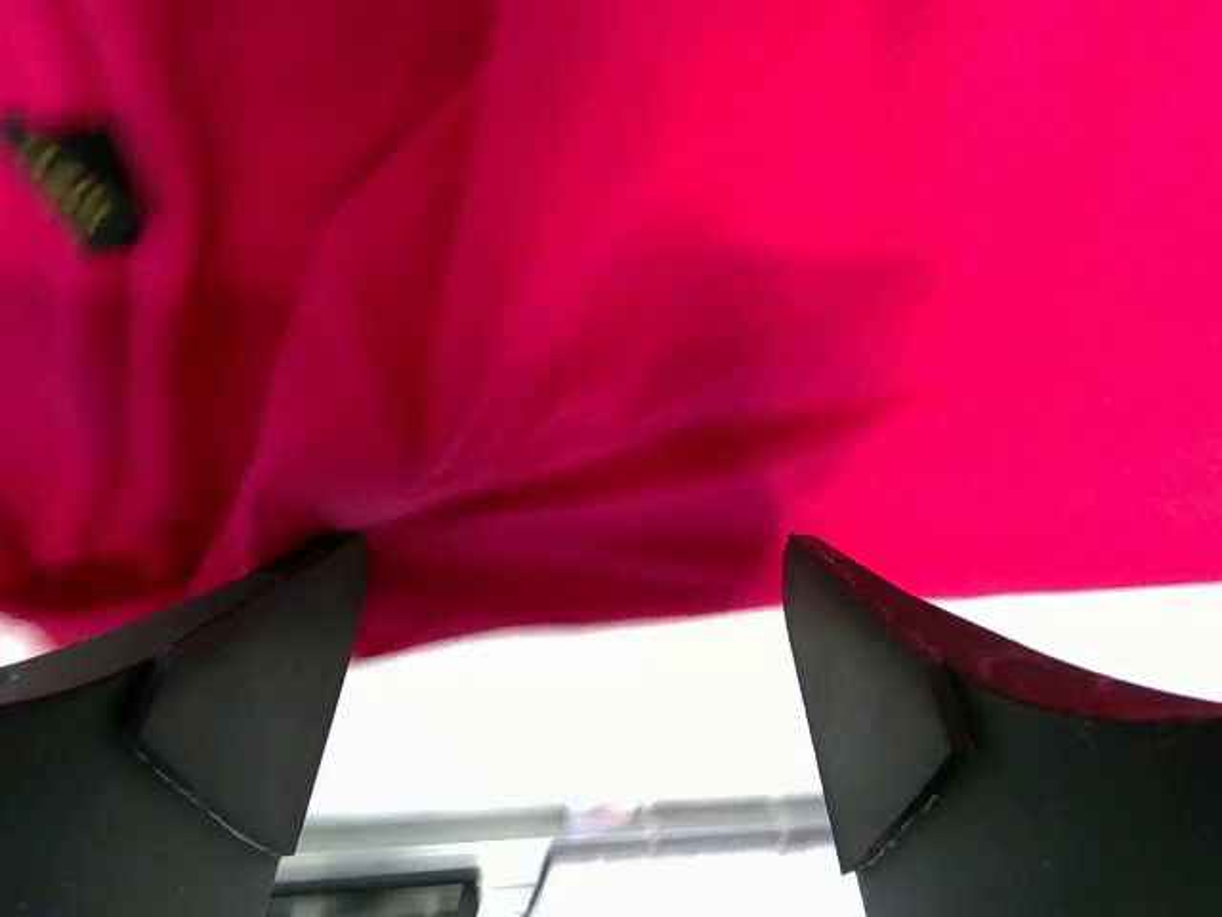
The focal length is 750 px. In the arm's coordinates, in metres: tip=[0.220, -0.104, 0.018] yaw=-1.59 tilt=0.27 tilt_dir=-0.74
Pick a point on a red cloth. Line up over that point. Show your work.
Red cloth: at (592, 297)
Going straight down, the gripper lands at: (566, 533)
Gap right in the picture ≈ 0.006 m
Gap up in the picture ≈ 0.051 m
Picture right, in the arm's axes = (cos(yaw), sin(yaw)) = (cos(-1.59), sin(-1.59)) = (-0.019, -1.000)
Picture up, in the arm's axes = (-sin(yaw), cos(yaw)) = (1.000, -0.019)
Move = gap right · picture right + gap up · picture up = 0.006 · (-0.019, -1.000) + 0.051 · (1.000, -0.019) = (0.051, -0.007) m
Target = tip + move = (0.220, -0.104) + (0.051, -0.007) = (0.271, -0.111) m
Distance to move = √(0.051² + (-0.007)²) = 0.051 m
Already lined up (within 0.02 m)? 0.051 ≥ 0.02, so no
